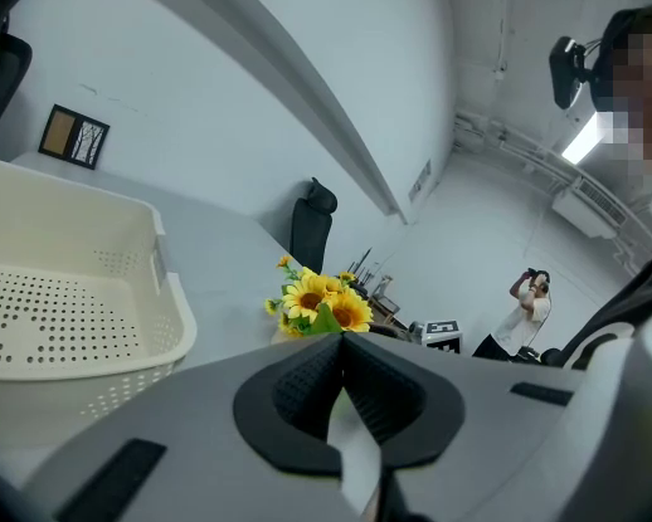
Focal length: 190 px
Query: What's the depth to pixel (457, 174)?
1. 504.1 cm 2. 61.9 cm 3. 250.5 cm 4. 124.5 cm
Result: 3. 250.5 cm
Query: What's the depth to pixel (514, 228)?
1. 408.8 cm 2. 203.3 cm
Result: 2. 203.3 cm
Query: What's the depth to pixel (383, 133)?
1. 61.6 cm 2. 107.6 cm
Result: 2. 107.6 cm
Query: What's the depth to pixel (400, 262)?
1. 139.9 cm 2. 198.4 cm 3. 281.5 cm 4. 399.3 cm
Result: 3. 281.5 cm
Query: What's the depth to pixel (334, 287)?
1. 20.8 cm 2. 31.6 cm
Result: 2. 31.6 cm
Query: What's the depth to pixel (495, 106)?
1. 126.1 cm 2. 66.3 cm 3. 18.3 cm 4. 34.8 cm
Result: 1. 126.1 cm
